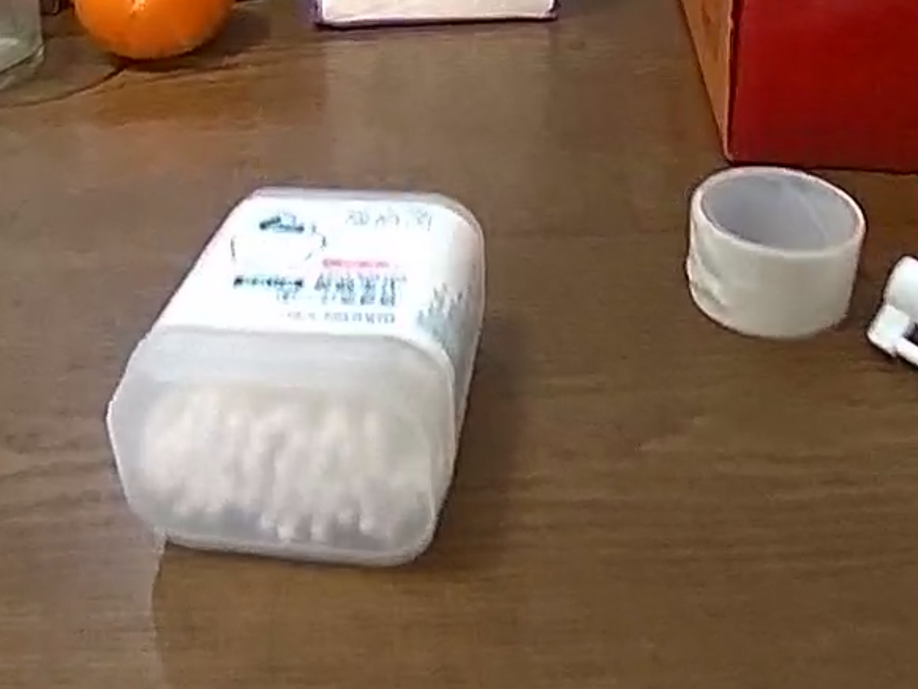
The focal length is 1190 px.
Let's figure out how wide the white plastic container near (283, 410) is. Answer in centimetres. -> 6.5
At what distance from the camera does the white plastic container near (283, 410) appear in centimetres? -> 21.7
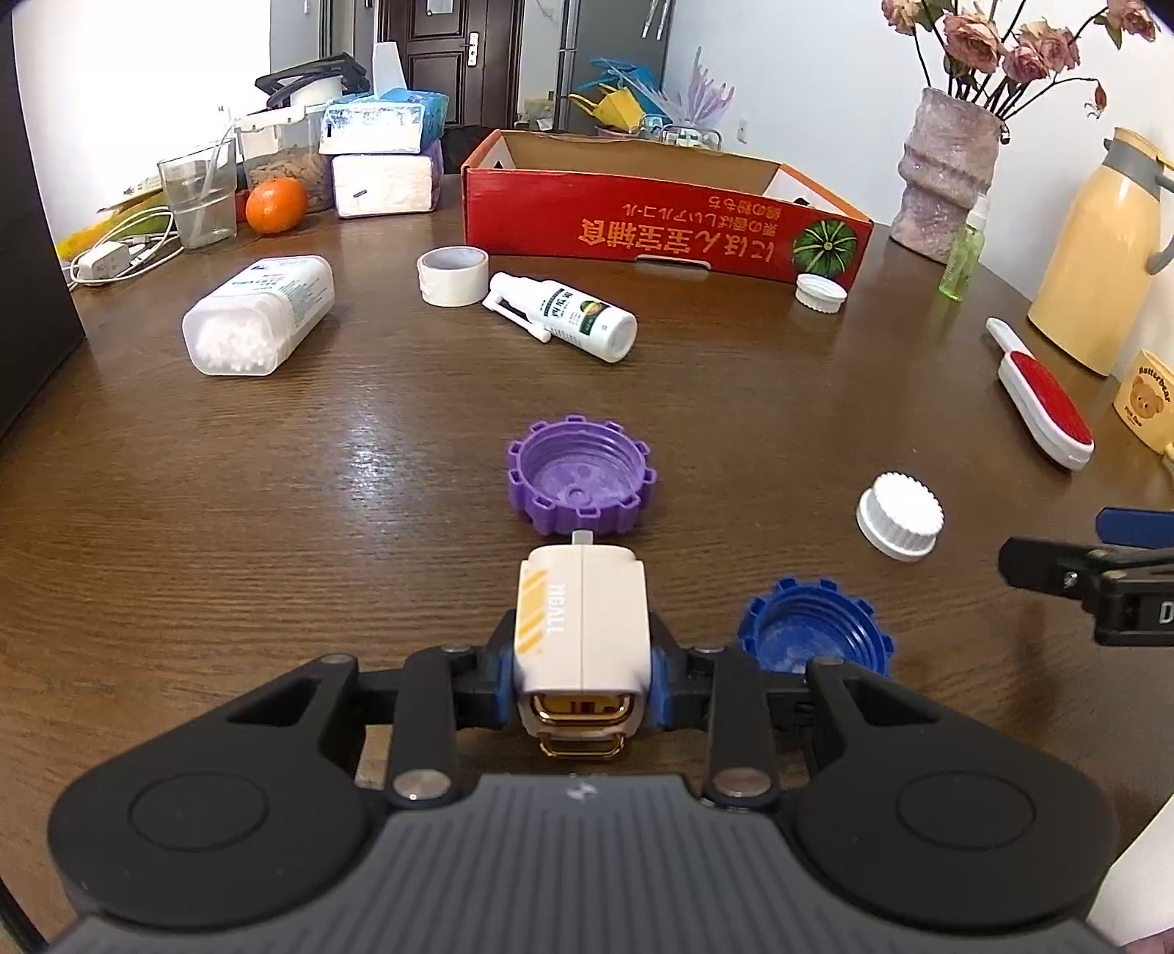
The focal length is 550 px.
Let's figure out how wide the white spray bottle is. Answer in centimetres. -> 2.7
At what distance from the camera does the red cardboard box appear in centimetres? -> 35.3
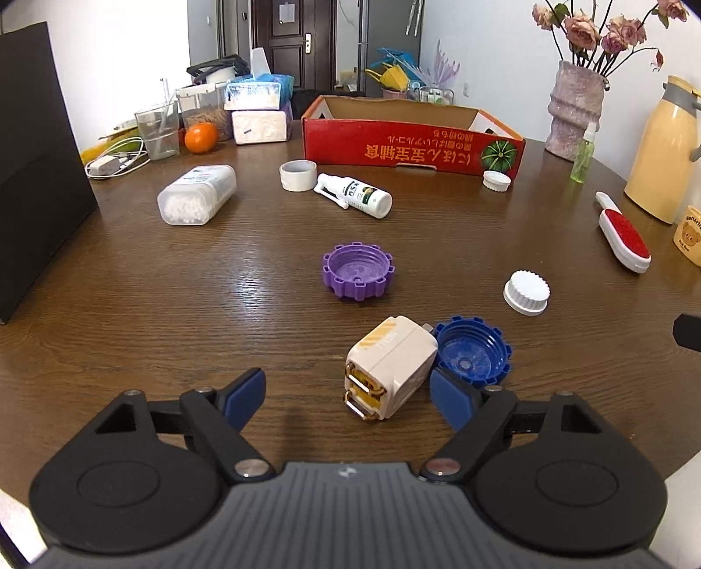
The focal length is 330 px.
Let's figure out how wide the purple cap is. Answer in centimetres. -> 5.2
At what distance from the camera does the red cardboard box appear in centimetres? -> 40.5
